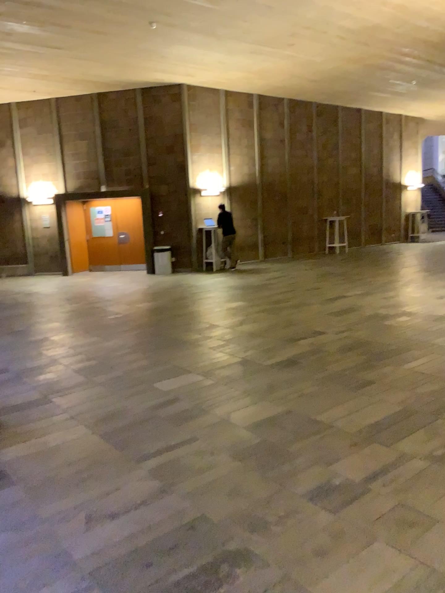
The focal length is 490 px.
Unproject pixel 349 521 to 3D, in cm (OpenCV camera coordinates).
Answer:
(59, 106, 227)

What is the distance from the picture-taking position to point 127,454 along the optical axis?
9.90 ft

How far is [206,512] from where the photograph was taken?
2.39 m

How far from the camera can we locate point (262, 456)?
114 inches

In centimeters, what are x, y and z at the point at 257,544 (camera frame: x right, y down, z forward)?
(15, 110, 213)

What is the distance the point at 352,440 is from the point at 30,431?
85.6 inches

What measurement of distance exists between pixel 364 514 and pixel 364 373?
2.06 m

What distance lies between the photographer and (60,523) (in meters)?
2.34

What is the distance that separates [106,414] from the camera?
144 inches

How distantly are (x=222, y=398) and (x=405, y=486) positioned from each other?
164cm

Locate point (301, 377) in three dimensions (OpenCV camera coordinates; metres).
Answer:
(0.69, 0.75, 4.24)

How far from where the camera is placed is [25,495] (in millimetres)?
2596

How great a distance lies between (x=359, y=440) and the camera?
120 inches

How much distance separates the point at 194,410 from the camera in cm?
365

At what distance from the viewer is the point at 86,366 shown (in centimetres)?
488

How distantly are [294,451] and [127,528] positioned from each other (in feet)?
3.60
